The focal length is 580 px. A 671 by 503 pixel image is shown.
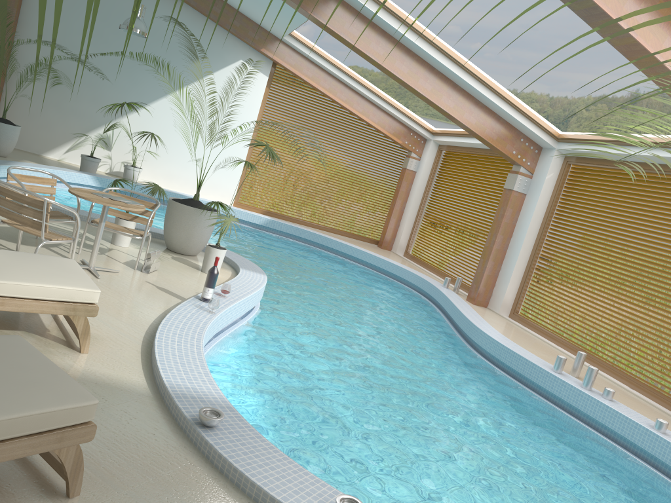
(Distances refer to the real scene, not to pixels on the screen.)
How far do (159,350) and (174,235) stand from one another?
3581 mm

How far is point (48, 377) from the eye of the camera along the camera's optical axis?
7.85 ft

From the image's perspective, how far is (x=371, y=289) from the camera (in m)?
10.6

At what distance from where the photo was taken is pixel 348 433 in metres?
4.37

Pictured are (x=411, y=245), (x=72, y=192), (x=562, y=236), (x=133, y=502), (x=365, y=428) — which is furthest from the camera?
(x=411, y=245)

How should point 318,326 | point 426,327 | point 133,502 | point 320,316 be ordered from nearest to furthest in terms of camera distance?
point 133,502, point 318,326, point 320,316, point 426,327

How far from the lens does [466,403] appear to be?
5.90 metres

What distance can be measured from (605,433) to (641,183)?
427 centimetres

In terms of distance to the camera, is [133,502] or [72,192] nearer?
[133,502]

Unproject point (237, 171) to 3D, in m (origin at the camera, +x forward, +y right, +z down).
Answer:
(14.25, -2.40, -1.97)

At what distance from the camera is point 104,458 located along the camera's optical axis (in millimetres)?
2721

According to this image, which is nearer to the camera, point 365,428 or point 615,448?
point 365,428

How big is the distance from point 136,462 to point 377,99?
40.9 ft

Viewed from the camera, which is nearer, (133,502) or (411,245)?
(133,502)

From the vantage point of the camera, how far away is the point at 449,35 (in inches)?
781

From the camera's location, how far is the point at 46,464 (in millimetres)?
2553

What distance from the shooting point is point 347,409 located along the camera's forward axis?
4.82 metres

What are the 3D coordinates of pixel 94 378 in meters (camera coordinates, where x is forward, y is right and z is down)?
(3.46, -1.43, 0.76)

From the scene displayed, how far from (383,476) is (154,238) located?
17.2 feet

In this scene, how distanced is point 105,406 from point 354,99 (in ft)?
39.9

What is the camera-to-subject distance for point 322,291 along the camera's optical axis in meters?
9.13

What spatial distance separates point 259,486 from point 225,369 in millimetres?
2232

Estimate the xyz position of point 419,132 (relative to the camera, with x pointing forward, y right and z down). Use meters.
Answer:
(14.75, 2.14, -3.02)
